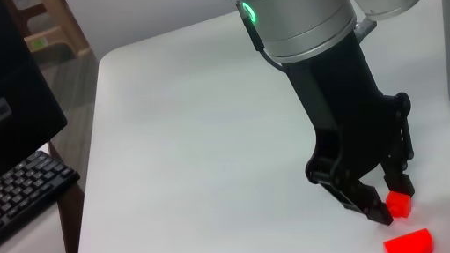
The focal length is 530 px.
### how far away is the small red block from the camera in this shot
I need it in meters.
0.385 metres

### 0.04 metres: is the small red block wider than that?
no

